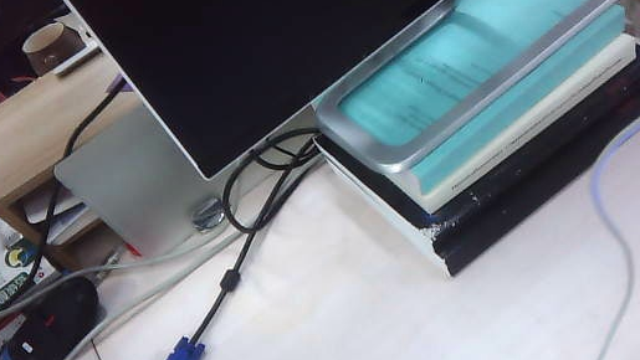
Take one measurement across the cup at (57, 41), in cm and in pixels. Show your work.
True span ≈ 8.9 cm
Edges: (29, 60), (74, 30)
Apparent span = √((74 − 29)² + (60 − 30)²) = 54 px
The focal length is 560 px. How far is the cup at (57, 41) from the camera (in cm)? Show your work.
Depth = focal length × true span / apparent span = 560 × 8.9 / 54 = 92.3 cm
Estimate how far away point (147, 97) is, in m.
0.369
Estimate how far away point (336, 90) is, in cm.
57.1
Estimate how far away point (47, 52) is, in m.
0.927
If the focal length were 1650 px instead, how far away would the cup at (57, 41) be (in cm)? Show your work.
Depth = focal length × true span / apparent span = 1650 × 8.9 / 54 = 271.9 cm
